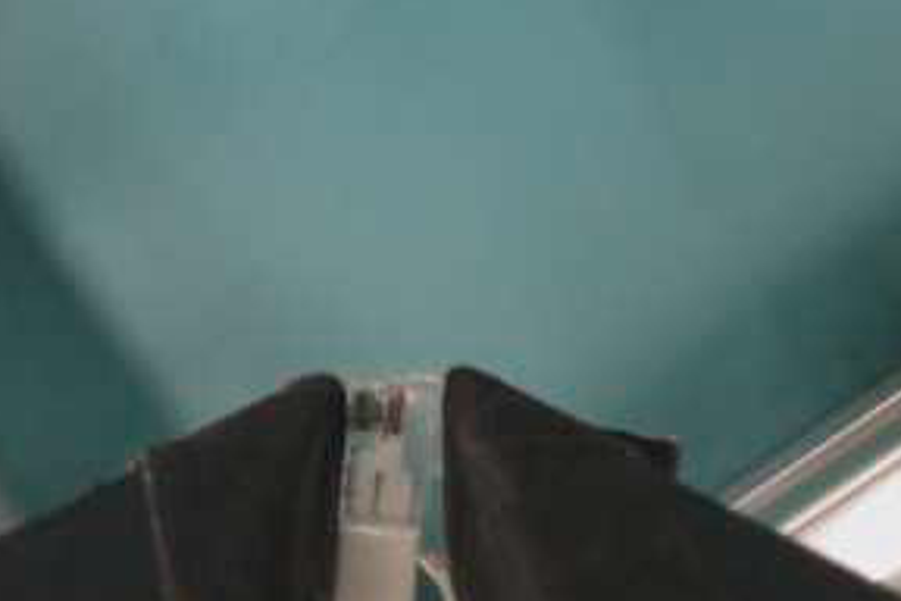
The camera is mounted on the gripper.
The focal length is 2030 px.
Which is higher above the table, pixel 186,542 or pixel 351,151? pixel 186,542
